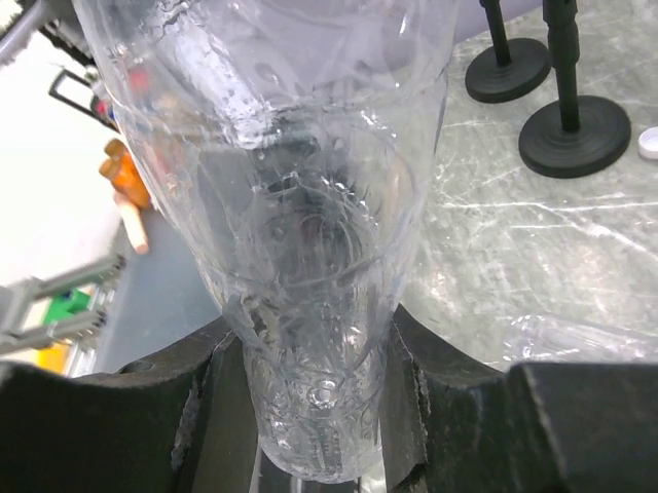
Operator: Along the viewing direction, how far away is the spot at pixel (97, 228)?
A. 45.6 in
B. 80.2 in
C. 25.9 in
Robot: B. 80.2 in
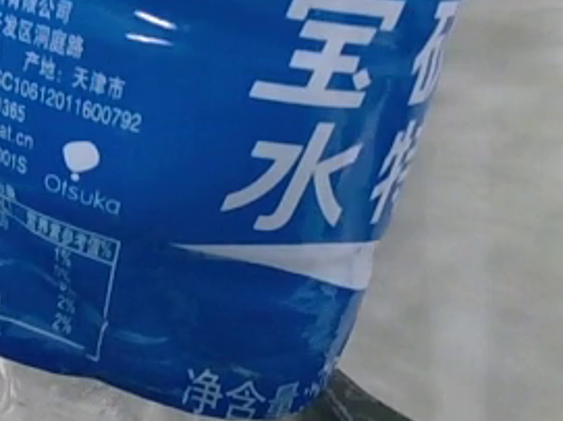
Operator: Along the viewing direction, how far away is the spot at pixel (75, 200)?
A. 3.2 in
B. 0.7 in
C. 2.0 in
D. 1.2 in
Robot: A. 3.2 in
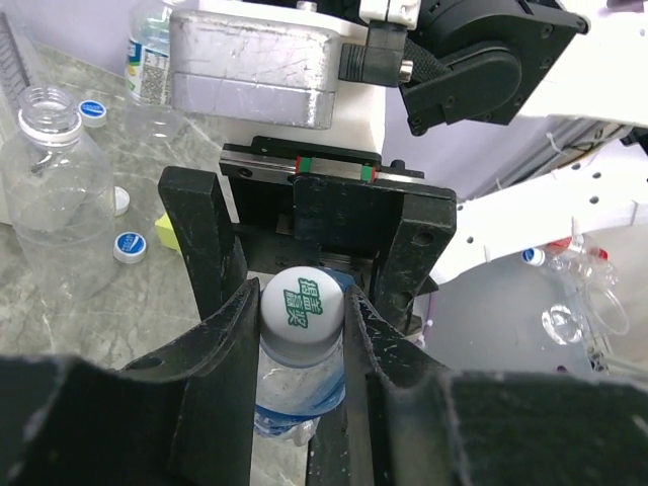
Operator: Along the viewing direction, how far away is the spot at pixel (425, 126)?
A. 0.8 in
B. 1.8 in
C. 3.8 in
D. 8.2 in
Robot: D. 8.2 in
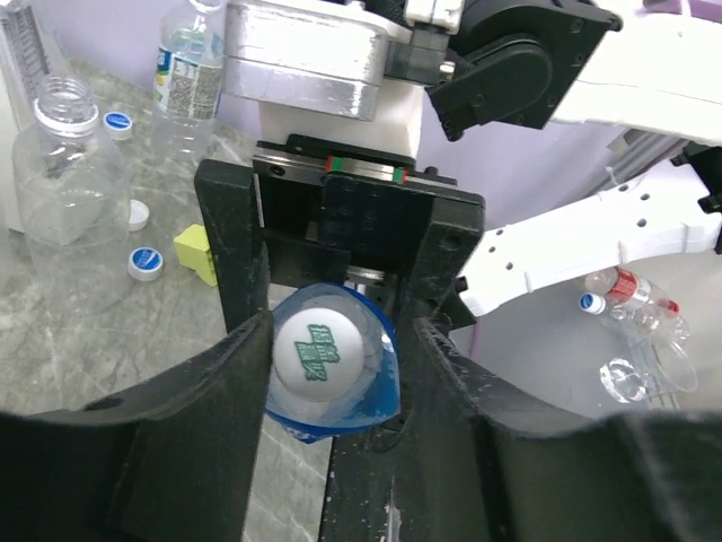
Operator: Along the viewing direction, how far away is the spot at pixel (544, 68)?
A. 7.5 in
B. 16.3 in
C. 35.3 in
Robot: A. 7.5 in
